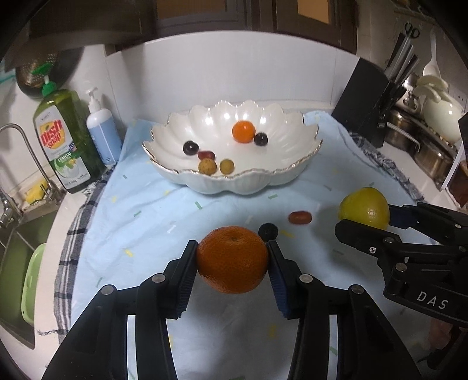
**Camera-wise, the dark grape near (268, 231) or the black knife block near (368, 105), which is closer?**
dark grape

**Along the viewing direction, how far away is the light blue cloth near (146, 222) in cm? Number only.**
22.2

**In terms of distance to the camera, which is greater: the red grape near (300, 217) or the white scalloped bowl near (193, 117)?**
white scalloped bowl

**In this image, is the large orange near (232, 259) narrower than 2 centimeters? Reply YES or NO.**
NO.

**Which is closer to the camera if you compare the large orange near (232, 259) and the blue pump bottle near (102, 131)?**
large orange

